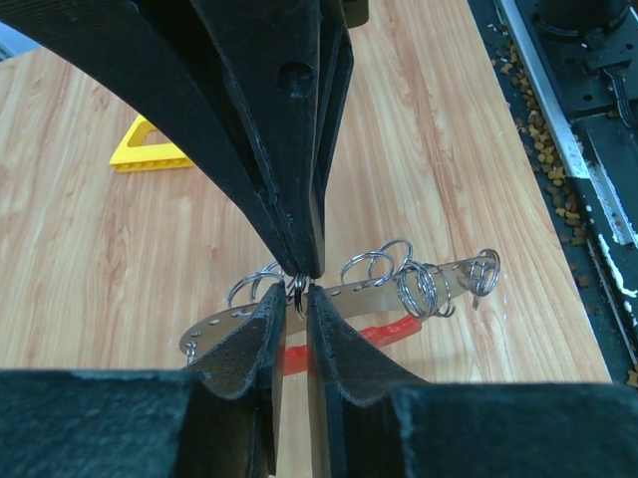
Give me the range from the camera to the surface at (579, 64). Roughly 34.9 cm.
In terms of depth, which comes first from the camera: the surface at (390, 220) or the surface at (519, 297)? The surface at (519, 297).
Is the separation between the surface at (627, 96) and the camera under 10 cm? No.
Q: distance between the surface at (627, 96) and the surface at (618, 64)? Roughly 3.1 cm.
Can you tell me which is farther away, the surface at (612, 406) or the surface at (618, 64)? The surface at (618, 64).
